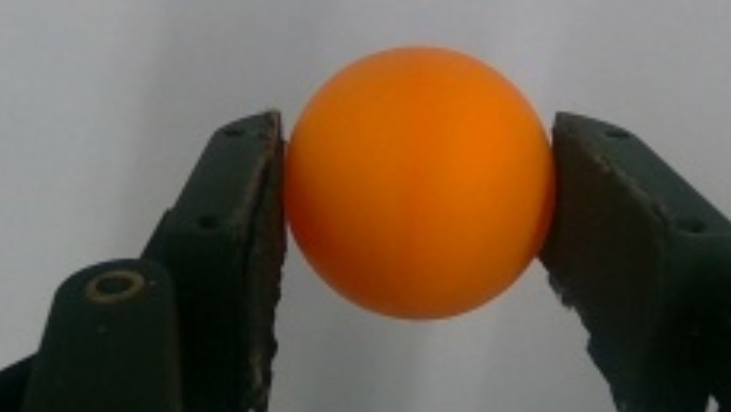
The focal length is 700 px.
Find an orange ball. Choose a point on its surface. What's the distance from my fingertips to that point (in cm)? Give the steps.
Where the fingertips would meet: pixel (416, 170), depth ≈ 11.4 cm
Orange ball: pixel (419, 167), depth ≈ 8.2 cm
Forward = object depth - fingertip depth = 8.2 - 11.4 = -3.2 cm
Right of the fingertips ≈ -0.2 cm
Down from the fingertips ≈ -0.2 cm
Distance = sqrt(forward^2 + right^2 + down^2) = sqrt((-3.2)^2 + (-0.2)^2 + (-0.2)^2) = 3.2 cm
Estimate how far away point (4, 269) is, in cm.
24.2
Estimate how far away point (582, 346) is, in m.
0.20
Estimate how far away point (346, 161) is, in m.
0.09
